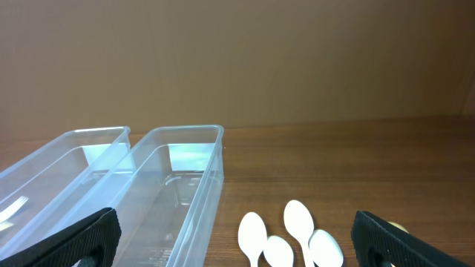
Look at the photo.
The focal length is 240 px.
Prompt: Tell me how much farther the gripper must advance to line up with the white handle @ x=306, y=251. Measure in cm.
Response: 13.3

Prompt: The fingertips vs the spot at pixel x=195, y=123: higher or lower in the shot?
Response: lower

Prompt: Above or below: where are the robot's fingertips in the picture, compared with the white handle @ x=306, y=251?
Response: above

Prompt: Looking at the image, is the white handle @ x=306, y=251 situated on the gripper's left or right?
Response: right

